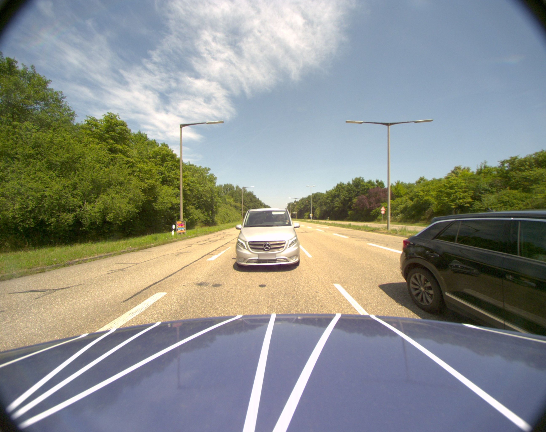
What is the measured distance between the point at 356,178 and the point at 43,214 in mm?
62088

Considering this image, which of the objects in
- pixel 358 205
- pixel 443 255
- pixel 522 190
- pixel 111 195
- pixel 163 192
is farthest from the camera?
pixel 358 205

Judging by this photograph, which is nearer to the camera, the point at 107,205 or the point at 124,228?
the point at 107,205

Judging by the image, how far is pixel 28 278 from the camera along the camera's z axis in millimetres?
5415

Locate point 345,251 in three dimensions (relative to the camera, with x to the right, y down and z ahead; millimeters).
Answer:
(3221, 1508, 8639)

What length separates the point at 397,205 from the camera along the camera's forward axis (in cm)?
3907

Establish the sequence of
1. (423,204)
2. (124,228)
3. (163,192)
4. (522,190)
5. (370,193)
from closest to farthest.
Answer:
(124,228), (163,192), (522,190), (423,204), (370,193)

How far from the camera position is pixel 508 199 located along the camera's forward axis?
2058cm

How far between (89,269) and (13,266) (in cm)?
213

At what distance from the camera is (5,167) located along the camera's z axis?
891 centimetres

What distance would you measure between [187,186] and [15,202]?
47.9 ft

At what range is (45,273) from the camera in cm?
582

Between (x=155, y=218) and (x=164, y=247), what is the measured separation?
933 centimetres

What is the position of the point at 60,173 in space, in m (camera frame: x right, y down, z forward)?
(-11.42, -2.39, 10.25)

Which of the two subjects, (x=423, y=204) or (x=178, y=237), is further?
(x=423, y=204)

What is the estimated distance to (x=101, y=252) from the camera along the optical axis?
838 centimetres

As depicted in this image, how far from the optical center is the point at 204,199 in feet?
116

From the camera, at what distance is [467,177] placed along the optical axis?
84.4 ft

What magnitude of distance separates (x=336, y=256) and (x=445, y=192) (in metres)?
27.2

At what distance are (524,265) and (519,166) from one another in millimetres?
33705

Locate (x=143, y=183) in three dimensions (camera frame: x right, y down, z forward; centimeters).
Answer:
(-1046, -281, 1541)

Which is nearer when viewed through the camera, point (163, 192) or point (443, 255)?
point (443, 255)

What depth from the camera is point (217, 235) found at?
59.9ft
